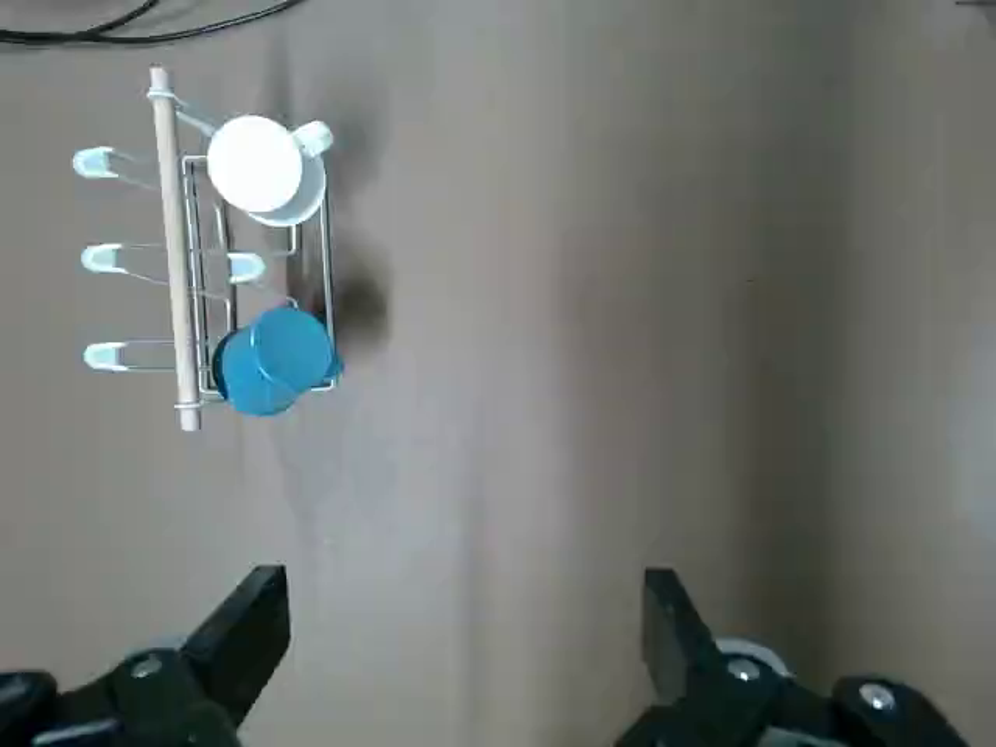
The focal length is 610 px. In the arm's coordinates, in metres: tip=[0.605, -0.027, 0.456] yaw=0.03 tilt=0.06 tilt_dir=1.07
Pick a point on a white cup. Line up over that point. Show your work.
White cup: pixel (265, 167)
Spot straight below the gripper: (487, 398)
Error right in the image ≈ -0.154 m
Error up in the image ≈ 0.183 m
Image right, in the arm's axes = (cos(yaw), sin(yaw)) = (cos(0.03), sin(0.03)) = (1.000, 0.030)
Image up, in the arm's axes = (-sin(yaw), cos(yaw)) = (-0.030, 1.000)
Move = error right × image right + error up × image up = -0.154 × (1.000, 0.030) + 0.183 × (-0.030, 1.000) = (-0.159, 0.178) m
New position = tip + move = (0.605, -0.027) + (-0.159, 0.178) = (0.446, 0.151) m
Distance to move = √((-0.159)² + 0.178²) = 0.239 m
Lined up before moving (within 0.02 m)? 0.239 ≥ 0.02, so no
